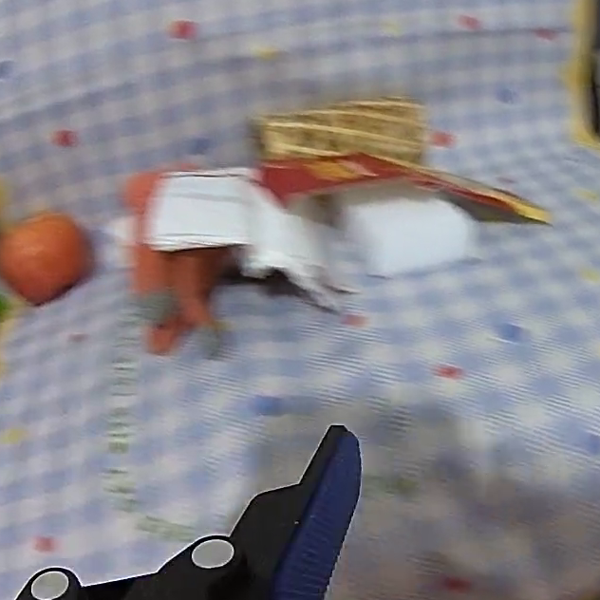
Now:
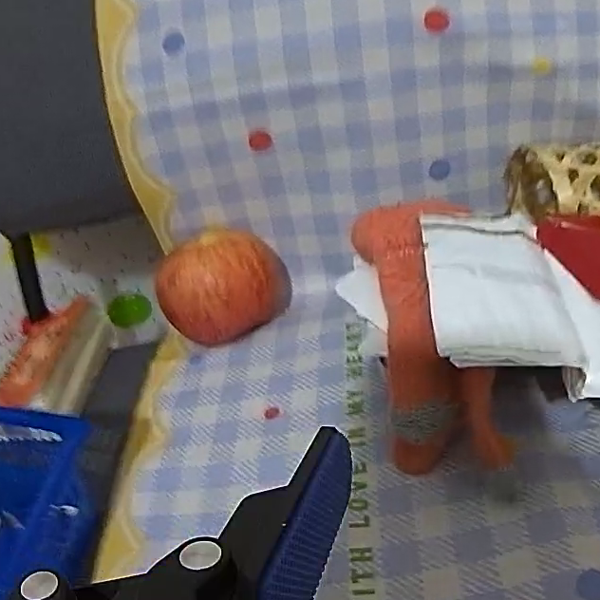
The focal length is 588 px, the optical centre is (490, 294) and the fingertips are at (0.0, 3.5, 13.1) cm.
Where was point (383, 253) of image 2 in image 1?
[137, 200]
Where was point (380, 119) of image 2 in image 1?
[149, 110]
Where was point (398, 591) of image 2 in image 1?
[142, 431]
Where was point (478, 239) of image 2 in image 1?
[198, 180]
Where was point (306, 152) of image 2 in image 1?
[99, 143]
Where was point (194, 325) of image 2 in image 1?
[24, 285]
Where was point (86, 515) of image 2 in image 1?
out of view
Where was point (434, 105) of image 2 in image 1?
[188, 95]
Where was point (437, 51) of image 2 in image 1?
[187, 53]
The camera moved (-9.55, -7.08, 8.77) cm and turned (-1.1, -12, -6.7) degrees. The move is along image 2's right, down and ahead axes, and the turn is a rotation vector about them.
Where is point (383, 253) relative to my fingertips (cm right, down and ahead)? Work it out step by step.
Match in image 1: (137, 200)
Lens distortion: too large to triangulate
Estimated depth ~ 27.9 cm
Right of the camera = (x - centre x) * depth / focal length = (383 - 490) * 27.9 / 588 = -5.1 cm
Down from the camera = (y - centre y) * depth / focal length = (253 - 294) * 27.9 / 588 = -1.9 cm
Offset = (right, down, depth) - fingertips = (-5.1, -1.9, 27.9) - (0.0, 3.5, 13.1) = (-5.1, -5.4, 14.8) cm
Between the fingers? no
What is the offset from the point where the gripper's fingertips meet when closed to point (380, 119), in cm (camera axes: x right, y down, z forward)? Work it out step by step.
Match in image 1: (149, 110)
Lens distortion: too large to triangulate
Estimated depth ~ 34.0 cm
Right of the camera ~ -6.7 cm
Down from the camera ~ -10.6 cm
Offset = (right, down, depth) - fingertips = (-6.7, -10.6, 34.0) - (0.0, 3.5, 13.1) = (-6.7, -14.1, 20.9) cm
Between the fingers? no
